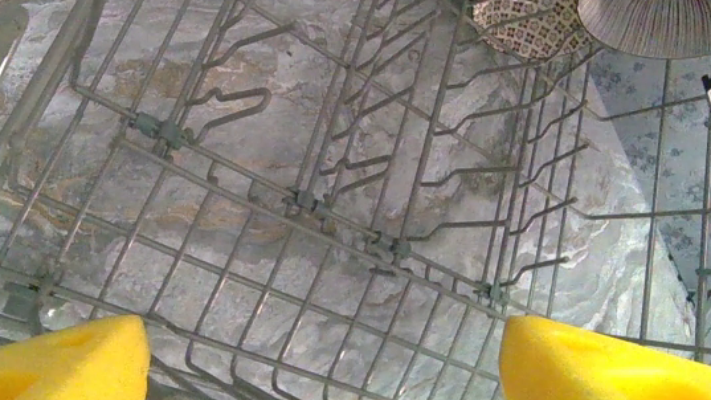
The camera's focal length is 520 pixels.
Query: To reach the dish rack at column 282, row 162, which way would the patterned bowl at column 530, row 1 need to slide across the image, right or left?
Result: Left.
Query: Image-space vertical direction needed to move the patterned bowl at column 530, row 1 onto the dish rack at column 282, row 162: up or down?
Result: Down.
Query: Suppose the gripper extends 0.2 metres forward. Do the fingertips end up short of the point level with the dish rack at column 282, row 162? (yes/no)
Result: Yes.
